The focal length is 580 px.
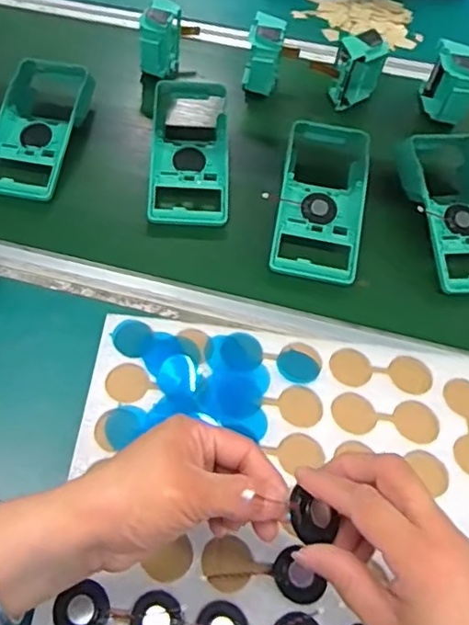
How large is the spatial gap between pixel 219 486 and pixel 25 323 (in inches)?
10.50

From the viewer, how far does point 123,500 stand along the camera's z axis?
0.293 metres

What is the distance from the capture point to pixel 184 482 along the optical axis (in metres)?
0.302

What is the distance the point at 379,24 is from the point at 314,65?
0.189 metres

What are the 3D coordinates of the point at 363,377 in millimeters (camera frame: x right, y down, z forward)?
(104, 51, 497)

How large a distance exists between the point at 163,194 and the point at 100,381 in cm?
23.0

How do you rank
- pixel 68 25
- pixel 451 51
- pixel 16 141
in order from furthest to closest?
1. pixel 68 25
2. pixel 451 51
3. pixel 16 141

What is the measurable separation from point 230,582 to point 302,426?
0.404 feet

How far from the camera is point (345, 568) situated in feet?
1.030

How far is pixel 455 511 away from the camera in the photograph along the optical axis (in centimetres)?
45.0

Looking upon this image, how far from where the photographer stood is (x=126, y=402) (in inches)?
18.04

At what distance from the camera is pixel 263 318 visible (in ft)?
1.763

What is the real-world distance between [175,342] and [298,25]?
0.588 m

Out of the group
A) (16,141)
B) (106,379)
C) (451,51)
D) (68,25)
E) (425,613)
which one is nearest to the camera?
(425,613)

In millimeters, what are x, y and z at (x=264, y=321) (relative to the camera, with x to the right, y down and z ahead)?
(26, 7, 534)

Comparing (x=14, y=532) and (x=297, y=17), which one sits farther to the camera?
(x=297, y=17)

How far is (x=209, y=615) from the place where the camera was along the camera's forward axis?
0.391 meters

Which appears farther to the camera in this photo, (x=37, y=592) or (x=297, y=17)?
(x=297, y=17)

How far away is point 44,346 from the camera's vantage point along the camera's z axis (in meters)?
0.484

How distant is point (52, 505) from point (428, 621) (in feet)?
0.584

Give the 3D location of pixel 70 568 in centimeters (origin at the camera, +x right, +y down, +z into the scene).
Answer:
(-8.3, 12.8, 29.9)

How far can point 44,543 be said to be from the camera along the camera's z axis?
283mm

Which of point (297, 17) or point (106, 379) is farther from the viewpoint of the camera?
point (297, 17)
